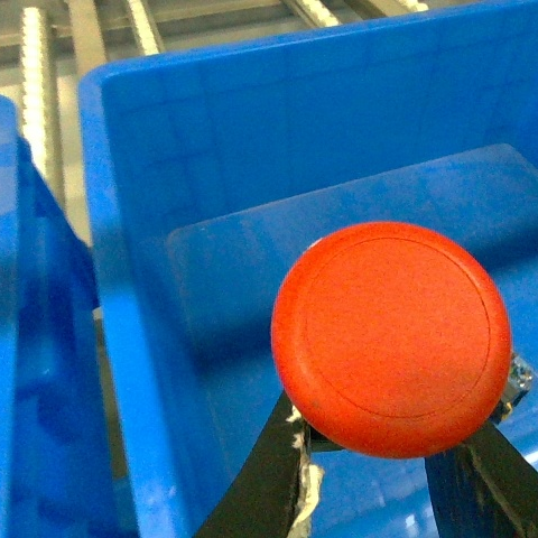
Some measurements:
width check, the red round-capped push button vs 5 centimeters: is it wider no
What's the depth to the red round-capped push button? Around 6.4 centimeters.
